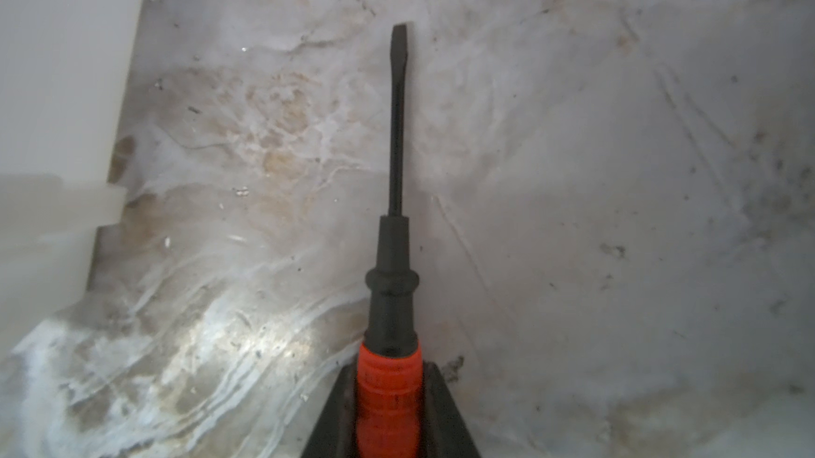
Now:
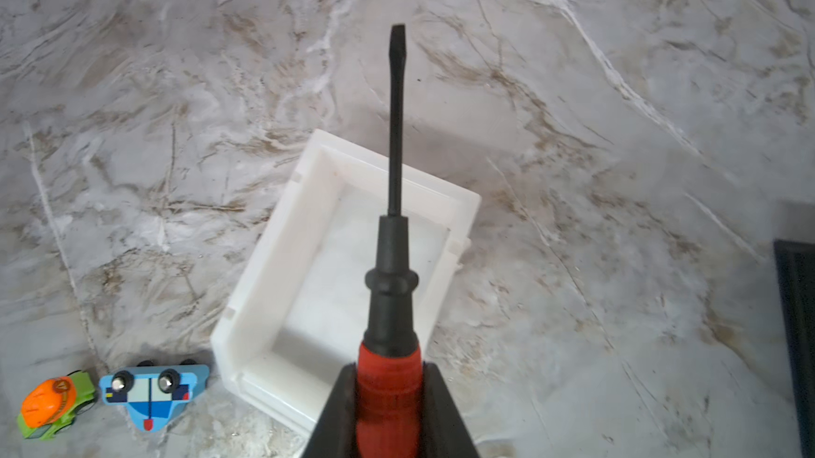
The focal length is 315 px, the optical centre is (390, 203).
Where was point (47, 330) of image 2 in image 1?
out of view
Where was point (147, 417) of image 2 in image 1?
out of view
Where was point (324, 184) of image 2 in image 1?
out of view
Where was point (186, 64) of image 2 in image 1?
out of view
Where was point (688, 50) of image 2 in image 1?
out of view
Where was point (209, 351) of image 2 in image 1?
out of view
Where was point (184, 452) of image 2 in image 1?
out of view
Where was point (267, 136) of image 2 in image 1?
out of view
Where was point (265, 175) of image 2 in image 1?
out of view
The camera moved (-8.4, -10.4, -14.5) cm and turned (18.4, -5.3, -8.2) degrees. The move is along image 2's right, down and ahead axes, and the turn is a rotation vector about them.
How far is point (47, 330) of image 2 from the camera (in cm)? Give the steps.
Match in image 1: out of view, so can't triangulate
Depth by eye ≈ 28.5 cm
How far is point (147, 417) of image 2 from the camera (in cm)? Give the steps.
Match in image 1: out of view, so can't triangulate
Depth by eye ≈ 24.2 cm
